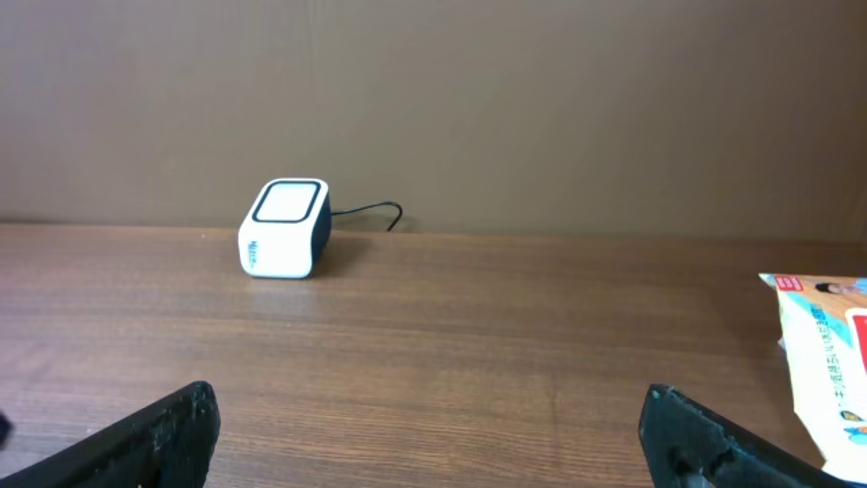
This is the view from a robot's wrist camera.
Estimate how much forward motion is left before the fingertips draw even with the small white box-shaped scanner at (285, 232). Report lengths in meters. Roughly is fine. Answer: 0.39 meters
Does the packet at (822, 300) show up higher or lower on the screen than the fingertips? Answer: Higher
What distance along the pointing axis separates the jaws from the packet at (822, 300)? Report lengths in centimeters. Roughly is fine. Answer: 24 centimeters
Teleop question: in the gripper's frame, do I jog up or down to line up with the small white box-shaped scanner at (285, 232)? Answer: Down
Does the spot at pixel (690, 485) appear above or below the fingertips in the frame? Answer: Below
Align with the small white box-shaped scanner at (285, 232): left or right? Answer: Left
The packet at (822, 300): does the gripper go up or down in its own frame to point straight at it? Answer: Down
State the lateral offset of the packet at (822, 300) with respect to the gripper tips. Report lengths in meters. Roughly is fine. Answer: Right 0.33 meters
